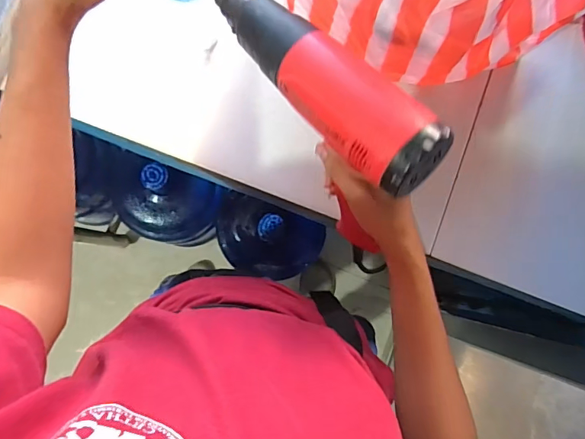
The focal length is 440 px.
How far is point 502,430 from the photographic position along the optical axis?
4.654 feet

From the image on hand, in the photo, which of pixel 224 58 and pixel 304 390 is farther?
pixel 224 58

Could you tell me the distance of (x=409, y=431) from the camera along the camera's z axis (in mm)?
405

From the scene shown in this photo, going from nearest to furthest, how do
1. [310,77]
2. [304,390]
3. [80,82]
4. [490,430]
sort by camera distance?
1. [304,390]
2. [310,77]
3. [80,82]
4. [490,430]

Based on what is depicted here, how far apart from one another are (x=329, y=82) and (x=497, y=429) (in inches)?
58.31

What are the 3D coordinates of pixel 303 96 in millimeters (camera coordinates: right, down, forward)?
(10, -104, 374)

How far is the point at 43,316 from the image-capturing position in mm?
341

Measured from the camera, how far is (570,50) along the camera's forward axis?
1.988ft

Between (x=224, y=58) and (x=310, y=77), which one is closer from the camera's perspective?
(x=310, y=77)

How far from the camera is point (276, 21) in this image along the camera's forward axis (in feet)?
1.29

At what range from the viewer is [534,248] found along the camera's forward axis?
600 mm

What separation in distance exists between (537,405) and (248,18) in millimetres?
1477

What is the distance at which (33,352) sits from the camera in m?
0.29

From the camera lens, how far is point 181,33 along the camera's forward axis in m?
0.57

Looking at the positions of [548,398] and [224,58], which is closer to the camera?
[224,58]

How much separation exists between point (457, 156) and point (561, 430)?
1.27 m

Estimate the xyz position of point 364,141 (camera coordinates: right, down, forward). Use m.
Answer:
(0.057, -0.062, 0.348)

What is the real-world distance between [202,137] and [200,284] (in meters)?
0.19

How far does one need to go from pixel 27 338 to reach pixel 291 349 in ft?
0.62

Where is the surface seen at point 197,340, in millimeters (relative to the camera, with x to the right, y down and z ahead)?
(-69, 89, 329)

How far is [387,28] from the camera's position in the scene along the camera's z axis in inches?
18.37

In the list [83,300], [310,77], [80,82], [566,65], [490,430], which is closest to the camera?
[310,77]

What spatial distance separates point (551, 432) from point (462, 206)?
1.21 meters
